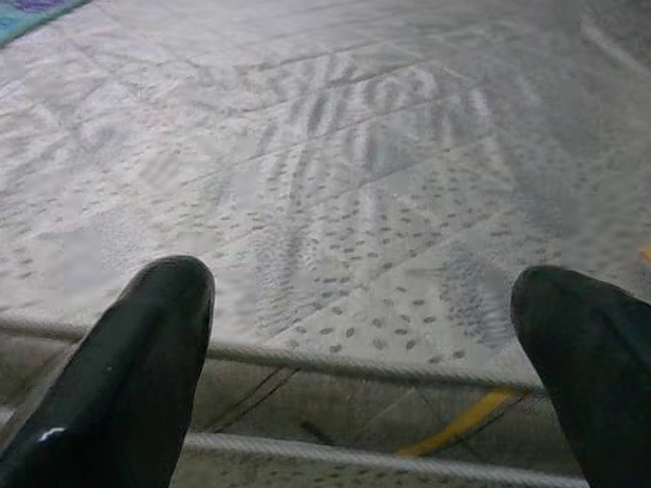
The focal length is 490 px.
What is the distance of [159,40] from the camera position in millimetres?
789

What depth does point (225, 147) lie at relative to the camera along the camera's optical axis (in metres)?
0.537

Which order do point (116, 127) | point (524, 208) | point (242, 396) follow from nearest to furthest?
1. point (242, 396)
2. point (524, 208)
3. point (116, 127)

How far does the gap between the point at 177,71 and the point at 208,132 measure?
0.633ft

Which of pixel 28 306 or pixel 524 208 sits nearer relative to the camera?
pixel 28 306

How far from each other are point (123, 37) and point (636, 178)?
0.762 m

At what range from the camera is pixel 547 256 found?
0.414 metres

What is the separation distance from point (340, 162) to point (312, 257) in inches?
5.95

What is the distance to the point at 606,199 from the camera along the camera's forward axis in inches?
19.01

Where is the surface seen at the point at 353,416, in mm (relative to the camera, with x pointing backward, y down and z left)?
(-335, 120, -20)

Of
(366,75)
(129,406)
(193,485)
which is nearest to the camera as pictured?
(129,406)

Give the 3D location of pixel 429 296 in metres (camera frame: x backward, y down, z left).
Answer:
(-0.376, 0.041, -0.081)

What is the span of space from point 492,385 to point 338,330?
112 millimetres

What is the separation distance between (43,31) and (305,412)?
794 mm

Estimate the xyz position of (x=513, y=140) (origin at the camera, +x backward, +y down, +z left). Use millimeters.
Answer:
(-567, -122, -222)

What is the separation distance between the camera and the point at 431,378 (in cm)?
32.6

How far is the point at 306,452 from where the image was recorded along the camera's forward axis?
0.344 m

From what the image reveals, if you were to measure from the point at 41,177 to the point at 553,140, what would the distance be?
0.566m

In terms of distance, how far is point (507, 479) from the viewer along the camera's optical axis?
33.7 centimetres

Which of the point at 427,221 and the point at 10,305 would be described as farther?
the point at 427,221

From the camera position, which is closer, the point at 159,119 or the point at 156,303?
the point at 156,303

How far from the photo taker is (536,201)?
0.475 meters

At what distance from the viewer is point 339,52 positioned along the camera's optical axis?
75.8cm
